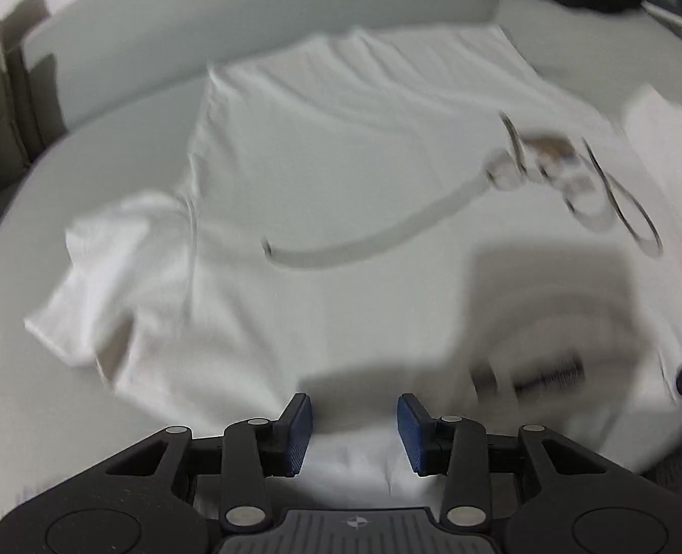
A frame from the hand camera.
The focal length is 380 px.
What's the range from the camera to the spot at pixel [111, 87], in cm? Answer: Somewhere near 50.6 cm.
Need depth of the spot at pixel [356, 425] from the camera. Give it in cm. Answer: 15.6 cm from the camera.
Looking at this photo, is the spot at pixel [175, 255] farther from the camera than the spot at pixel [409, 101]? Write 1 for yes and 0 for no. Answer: 0
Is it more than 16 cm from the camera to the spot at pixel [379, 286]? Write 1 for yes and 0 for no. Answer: 1
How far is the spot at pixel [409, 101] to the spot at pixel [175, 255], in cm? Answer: About 26.5 cm apart.
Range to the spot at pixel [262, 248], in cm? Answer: Estimated at 23.7 cm.
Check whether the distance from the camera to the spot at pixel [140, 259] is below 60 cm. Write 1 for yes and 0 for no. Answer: 1
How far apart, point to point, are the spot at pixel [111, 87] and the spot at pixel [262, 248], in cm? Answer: About 54.2 cm apart.
